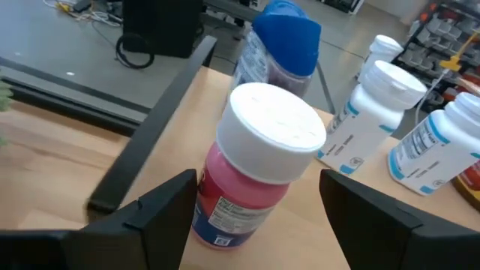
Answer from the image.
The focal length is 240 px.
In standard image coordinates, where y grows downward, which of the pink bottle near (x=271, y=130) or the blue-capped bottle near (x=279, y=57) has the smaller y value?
the blue-capped bottle
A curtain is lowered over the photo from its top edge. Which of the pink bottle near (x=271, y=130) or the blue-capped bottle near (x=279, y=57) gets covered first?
the blue-capped bottle
